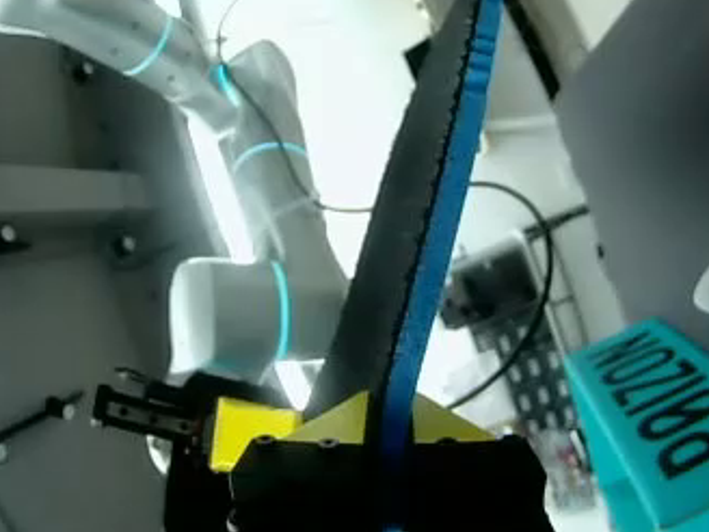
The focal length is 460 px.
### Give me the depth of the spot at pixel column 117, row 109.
About 311.9 cm from the camera.

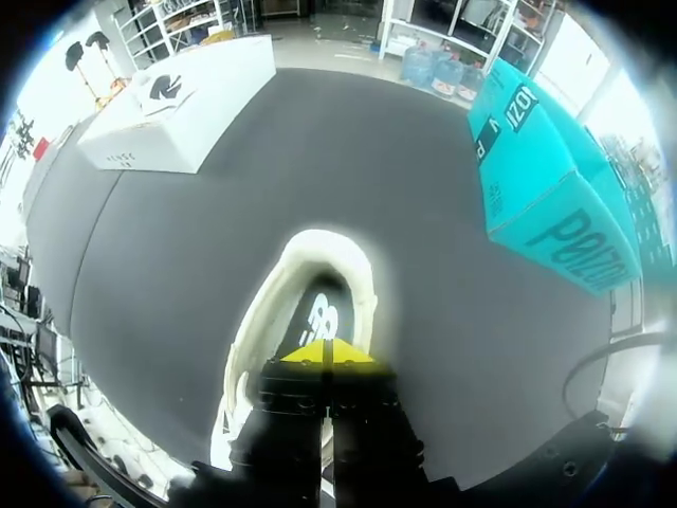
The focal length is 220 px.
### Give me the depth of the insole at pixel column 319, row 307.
About 13.3 cm from the camera.

